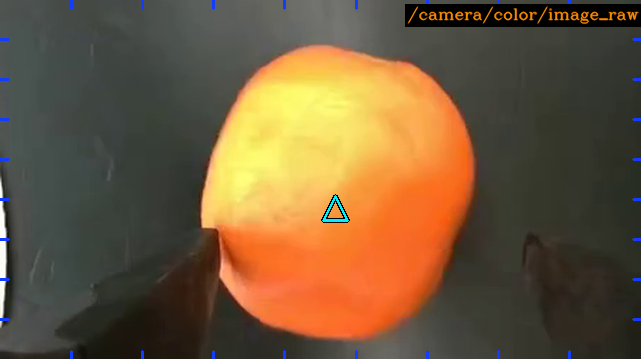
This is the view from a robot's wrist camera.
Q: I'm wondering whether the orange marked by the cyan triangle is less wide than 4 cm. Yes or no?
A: no
